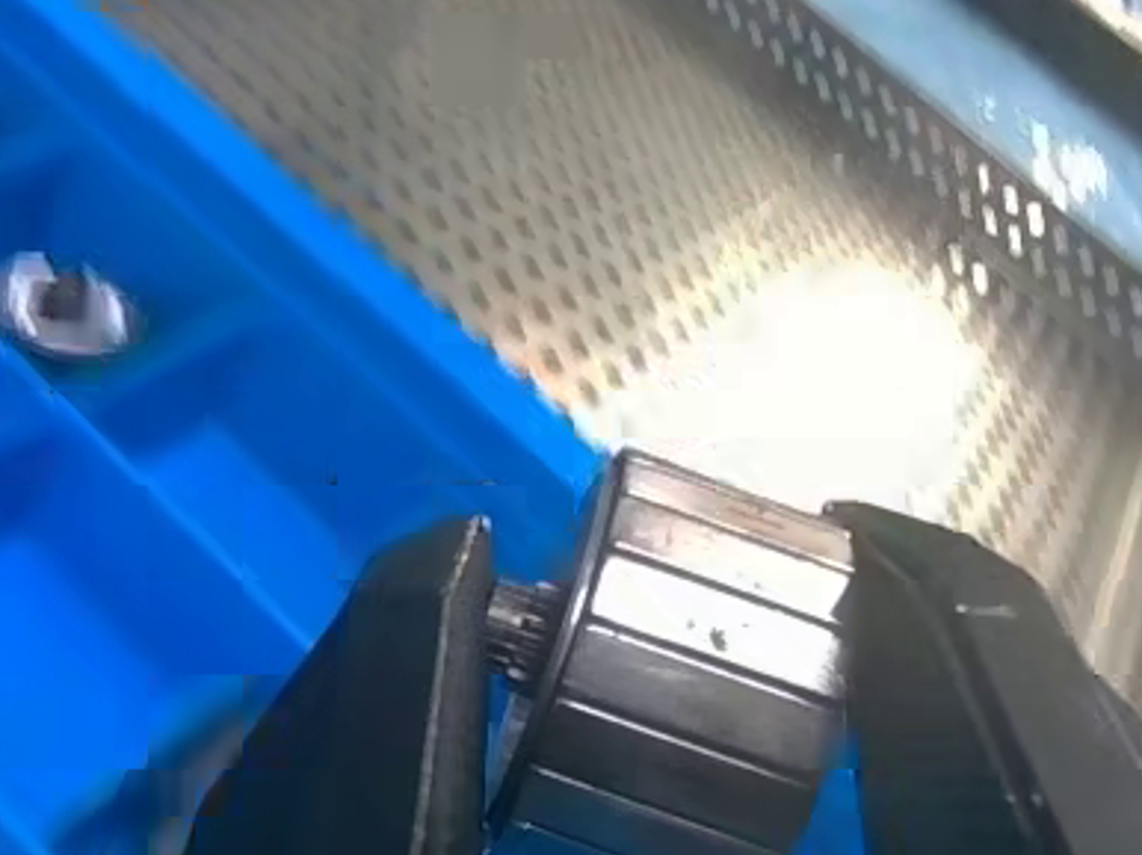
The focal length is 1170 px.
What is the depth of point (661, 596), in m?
0.089
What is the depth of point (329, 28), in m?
0.414
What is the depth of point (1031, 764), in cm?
6.4
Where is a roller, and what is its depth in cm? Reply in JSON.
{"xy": [681, 681], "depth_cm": 8.7}
